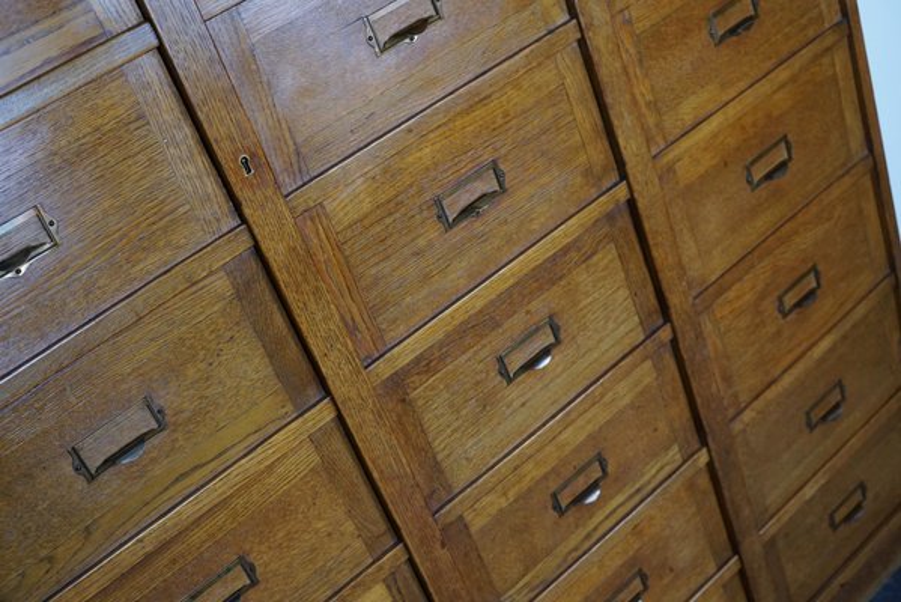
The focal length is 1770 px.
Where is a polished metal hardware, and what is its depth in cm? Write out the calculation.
Location: (118, 440)
Edges: (74, 470), (163, 408)
Size in pixels = √((163 − 74)² + (470 − 408)²) = 108 px
Actual size ≈ 9.4 cm
Depth = focal length × actual size / size in pixels = 1770 × 9.4 / 108 = 154.1 cm
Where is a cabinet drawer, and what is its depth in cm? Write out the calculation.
Location: (462, 188)
Edges: (348, 285), (588, 89)
Size in pixels = √((588 − 348)² + (285 − 89)²) = 310 px
Actual size ≈ 30.1 cm
Depth = focal length × actual size / size in pixels = 1770 × 30.1 / 310 = 171.9 cm
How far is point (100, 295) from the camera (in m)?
1.521
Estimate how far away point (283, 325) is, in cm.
162.7
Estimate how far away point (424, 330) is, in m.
1.715
